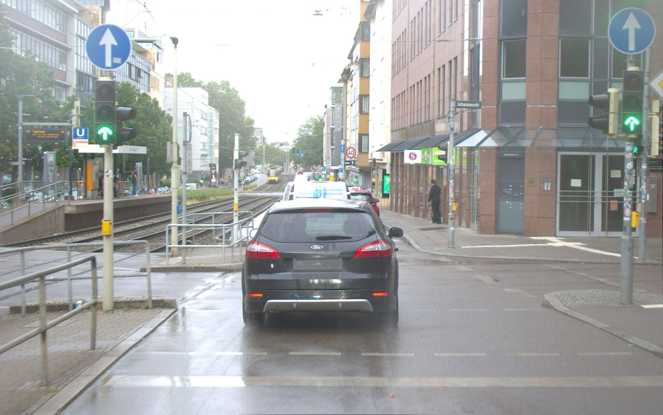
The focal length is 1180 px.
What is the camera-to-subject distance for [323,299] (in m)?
12.5

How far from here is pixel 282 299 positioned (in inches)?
499

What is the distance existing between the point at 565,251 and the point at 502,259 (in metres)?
2.04

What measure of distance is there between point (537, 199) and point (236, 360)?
24862 mm

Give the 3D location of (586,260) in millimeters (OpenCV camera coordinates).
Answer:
(5515, 1217, 25390)

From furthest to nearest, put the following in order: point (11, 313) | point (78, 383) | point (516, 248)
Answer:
point (516, 248) > point (11, 313) > point (78, 383)

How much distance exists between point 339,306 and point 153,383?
3206 millimetres

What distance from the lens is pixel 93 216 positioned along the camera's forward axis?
169 feet

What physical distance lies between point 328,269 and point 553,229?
2306cm

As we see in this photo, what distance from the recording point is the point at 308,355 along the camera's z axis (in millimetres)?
11431

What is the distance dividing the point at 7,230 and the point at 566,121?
1745 cm

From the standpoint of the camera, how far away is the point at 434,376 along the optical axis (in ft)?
33.3

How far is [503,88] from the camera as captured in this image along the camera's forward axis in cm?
3563

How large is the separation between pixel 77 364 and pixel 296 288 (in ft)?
9.52

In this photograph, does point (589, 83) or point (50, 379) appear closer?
point (50, 379)

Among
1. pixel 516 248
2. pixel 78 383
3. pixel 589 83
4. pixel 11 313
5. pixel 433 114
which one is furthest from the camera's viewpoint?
pixel 433 114

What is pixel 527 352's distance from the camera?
1158cm

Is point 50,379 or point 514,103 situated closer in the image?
point 50,379

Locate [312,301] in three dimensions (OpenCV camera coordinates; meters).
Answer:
(-0.18, 1.03, 12.61)

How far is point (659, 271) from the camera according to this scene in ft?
71.7

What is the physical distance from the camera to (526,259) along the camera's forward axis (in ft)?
86.6

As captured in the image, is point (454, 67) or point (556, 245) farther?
point (454, 67)

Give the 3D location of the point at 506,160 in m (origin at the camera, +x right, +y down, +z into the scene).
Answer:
(5.35, -1.26, 35.73)
